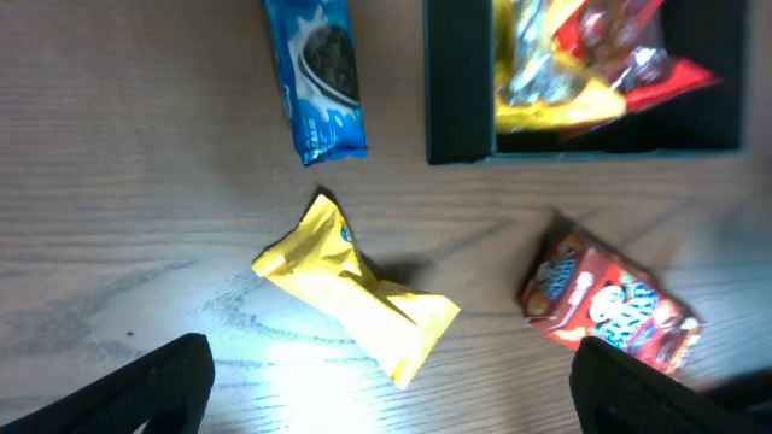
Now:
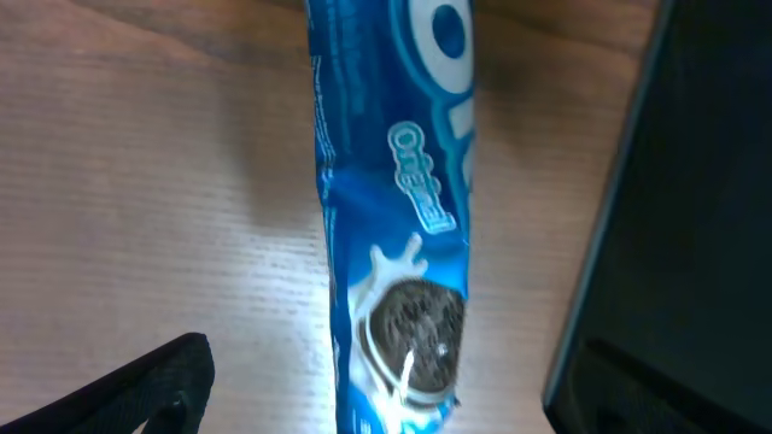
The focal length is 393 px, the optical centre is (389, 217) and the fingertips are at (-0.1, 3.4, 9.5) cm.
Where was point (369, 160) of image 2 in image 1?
out of view
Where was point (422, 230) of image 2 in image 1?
[321, 3]
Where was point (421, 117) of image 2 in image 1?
out of view
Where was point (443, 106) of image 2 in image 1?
out of view
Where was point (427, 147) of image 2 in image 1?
out of view
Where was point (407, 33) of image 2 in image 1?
out of view
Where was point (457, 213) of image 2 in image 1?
out of view
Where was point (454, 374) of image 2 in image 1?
[357, 90]
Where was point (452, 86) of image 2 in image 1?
out of view
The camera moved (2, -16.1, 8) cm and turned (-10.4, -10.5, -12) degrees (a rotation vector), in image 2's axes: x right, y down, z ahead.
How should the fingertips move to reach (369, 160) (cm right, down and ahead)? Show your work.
Match in image 1: out of view, so can't triangulate
Depth ≈ 10.2 cm
Right of the camera = (x - centre x) · depth / focal length = (369 - 389) · 10.2 / 393 = -0.5 cm
Down from the camera = (y - centre y) · depth / focal length = (160 - 217) · 10.2 / 393 = -1.5 cm
From the fingertips = (right, down, depth) - fingertips = (-0.5, -1.5, 10.2) - (-0.1, 3.4, 9.5) = (-0.4, -4.9, 0.7) cm
Would the fingertips close on that exact spot? no
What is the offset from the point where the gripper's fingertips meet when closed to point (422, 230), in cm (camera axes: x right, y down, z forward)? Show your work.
Match in image 1: (321, 3)
Lens distortion: small
Corrected for the turn = (321, 3) rotated by (10.4, 10.5, 12) degrees = (449, -102)
Parallax in y = -102 - 230 = -332 px
Pixels from centre = -102 - 217 = -319 px
Depth = (focal length · move down - pixels from centre · move ahead) / parallax = (393 · (-16.1) - (-319) · 8) / (-332) = (-6327.3 - (-2552)) / (-332) = -3775.3 / (-332) = 11.4 cm
Right of the camera = (x - centre x) · depth / focal length = (422 - 389) · 11.4 / 393 = 1.0 cm
Down from the camera = (y - centre y) · depth / focal length = (230 - 217) · 11.4 / 393 = 0.4 cm
From the fingertips = (right, down, depth) - fingertips = (1.0, 0.4, 11.4) - (-0.1, 3.4, 9.5) = (1.1, -3.0, 1.9) cm
Would the fingertips close on that exact spot? no
